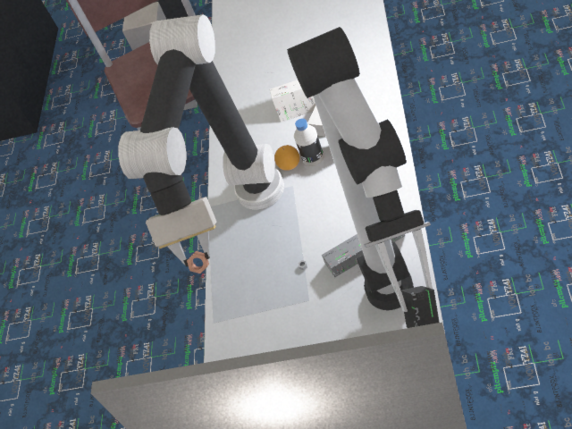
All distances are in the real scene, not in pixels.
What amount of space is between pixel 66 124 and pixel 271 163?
2.078 m

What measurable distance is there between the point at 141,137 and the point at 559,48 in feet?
7.409

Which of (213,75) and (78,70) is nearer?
(213,75)

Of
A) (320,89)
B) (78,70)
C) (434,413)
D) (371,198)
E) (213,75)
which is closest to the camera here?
(320,89)

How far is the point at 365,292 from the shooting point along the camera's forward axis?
6.029 feet

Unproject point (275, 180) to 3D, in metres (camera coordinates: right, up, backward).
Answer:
(-0.026, 0.087, -2.107)

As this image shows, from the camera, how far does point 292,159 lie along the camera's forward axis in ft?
6.963

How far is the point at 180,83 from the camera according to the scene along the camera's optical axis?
5.453 ft

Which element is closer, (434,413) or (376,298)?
(434,413)

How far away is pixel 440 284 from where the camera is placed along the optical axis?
9.281ft

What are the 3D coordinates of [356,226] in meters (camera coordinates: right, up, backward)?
(0.137, -0.024, -1.630)

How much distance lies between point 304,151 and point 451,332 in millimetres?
947

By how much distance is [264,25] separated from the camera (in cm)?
255.7

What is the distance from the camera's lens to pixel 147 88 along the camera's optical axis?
314.1 cm

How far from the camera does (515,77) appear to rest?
130.59 inches

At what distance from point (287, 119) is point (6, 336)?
1.588 meters

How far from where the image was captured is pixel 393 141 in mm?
1344

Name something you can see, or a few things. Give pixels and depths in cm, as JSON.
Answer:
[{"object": "bottle", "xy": [307, 143], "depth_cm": 208.5}]
